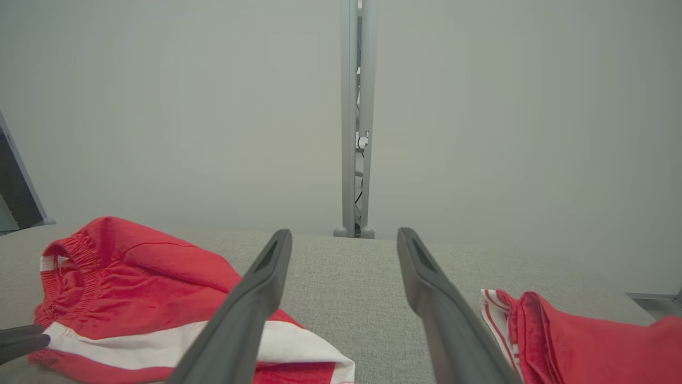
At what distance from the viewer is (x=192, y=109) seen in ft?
2.131

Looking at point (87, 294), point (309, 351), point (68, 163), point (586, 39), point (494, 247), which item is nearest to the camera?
point (309, 351)

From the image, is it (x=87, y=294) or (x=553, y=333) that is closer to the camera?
(x=553, y=333)

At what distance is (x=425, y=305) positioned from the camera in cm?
7.9

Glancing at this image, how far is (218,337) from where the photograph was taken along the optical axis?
6.2 centimetres

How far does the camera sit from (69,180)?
743 mm

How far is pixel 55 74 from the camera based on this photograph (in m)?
0.633

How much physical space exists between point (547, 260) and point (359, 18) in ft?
1.915

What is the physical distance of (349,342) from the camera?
235mm

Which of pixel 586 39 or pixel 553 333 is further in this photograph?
pixel 586 39

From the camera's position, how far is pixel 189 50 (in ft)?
1.985

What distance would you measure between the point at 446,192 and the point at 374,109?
0.274 m

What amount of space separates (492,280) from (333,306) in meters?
0.201

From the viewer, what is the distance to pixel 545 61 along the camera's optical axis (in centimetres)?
53.0

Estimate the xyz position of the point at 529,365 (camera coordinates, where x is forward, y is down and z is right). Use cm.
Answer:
(19.8, 13.6, 14.8)

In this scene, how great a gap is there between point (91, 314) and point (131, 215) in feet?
2.197

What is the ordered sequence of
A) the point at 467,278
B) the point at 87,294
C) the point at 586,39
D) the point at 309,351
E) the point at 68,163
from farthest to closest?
1. the point at 68,163
2. the point at 586,39
3. the point at 467,278
4. the point at 87,294
5. the point at 309,351

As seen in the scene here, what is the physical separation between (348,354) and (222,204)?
61.8cm

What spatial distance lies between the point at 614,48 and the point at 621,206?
1.164 feet

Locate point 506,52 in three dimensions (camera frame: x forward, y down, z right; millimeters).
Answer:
(538, -294, 351)

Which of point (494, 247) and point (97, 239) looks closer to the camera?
point (97, 239)

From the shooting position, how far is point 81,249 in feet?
0.920

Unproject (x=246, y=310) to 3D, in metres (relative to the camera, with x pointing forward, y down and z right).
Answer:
(0.072, 0.033, -0.026)
